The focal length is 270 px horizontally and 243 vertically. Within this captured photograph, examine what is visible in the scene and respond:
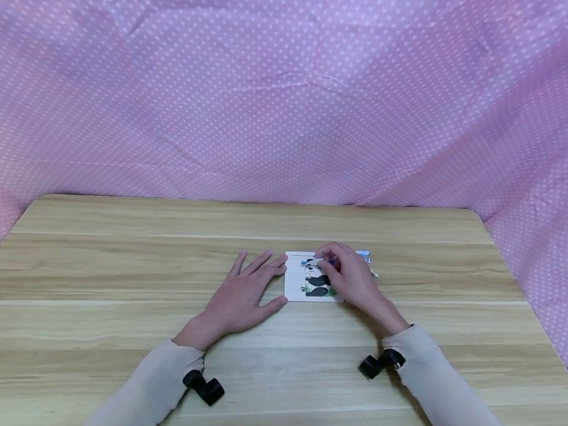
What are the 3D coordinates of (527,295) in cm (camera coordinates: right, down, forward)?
(47.5, 17.9, 50.9)

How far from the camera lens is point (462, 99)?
1.334 feet

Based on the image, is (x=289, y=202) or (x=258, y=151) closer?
(x=258, y=151)

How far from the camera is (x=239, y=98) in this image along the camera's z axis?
42.7cm

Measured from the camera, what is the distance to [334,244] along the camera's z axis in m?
0.496

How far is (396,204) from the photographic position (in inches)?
25.51

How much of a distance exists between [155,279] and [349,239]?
0.385 m

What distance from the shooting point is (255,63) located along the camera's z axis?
385 millimetres

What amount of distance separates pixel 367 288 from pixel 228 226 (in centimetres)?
31.0

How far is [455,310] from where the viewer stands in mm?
492

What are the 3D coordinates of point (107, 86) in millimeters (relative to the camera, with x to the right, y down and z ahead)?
(-266, -212, 431)

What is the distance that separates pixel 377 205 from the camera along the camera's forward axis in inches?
25.51

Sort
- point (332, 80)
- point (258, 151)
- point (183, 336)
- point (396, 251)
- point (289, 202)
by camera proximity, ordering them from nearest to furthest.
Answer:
point (332, 80) < point (183, 336) < point (258, 151) < point (396, 251) < point (289, 202)

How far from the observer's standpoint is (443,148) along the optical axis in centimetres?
46.4

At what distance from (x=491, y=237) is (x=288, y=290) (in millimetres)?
484

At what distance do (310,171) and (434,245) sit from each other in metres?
0.327

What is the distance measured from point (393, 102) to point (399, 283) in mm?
359

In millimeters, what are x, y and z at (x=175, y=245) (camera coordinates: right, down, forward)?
(-213, 72, 556)

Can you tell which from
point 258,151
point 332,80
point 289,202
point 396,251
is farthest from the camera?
point 289,202

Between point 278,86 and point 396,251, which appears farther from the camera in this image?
point 396,251

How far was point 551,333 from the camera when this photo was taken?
46.5cm

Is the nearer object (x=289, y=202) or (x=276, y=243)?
(x=276, y=243)

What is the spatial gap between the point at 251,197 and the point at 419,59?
1.338ft
